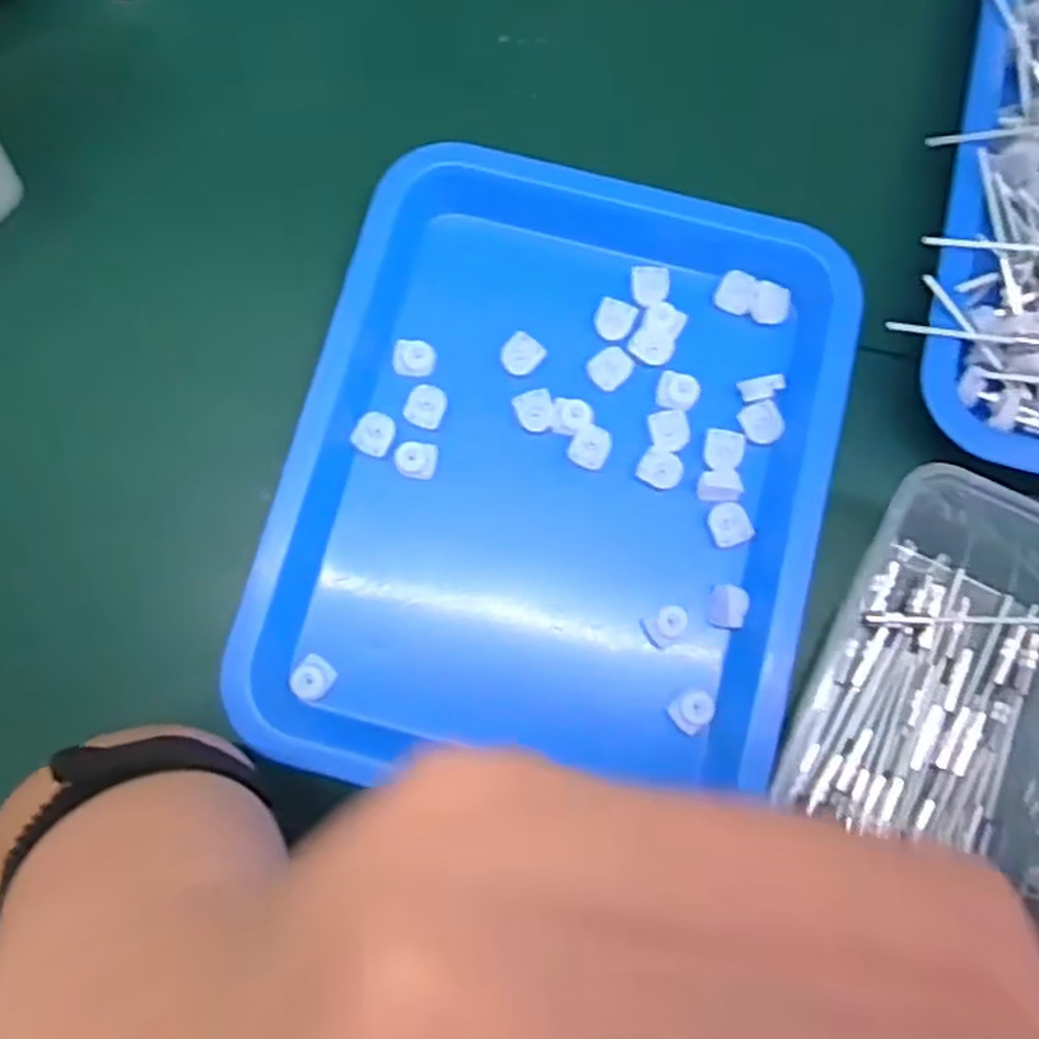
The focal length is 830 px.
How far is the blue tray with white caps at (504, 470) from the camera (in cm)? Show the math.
Edge pixels: (525, 157), (373, 783)
True size ≈ 28.9 cm
Apparent size = √((525 - 373)² + (783 - 157)²) = 644 px
Distance = focal length × true size / apparent size = 830 × 28.9 / 644 = 37.2 cm
